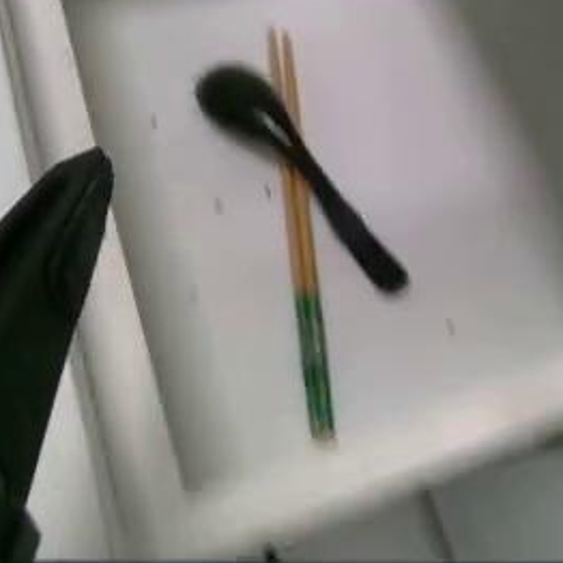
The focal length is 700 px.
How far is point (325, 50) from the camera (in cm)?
42.0
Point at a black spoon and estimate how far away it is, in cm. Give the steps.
Position in the image: (241, 104)
Opposite edges: (210, 71), (403, 267)
Size in pixels = sqrt((403 - 210)^2 + (267 - 71)^2) = 275 px
True size: about 15.3 cm
Distance = focal length * true size / size in pixels = 700 * 15.3 / 275 = 38.9 cm
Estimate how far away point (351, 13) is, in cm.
43.1
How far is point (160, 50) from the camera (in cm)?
40.9
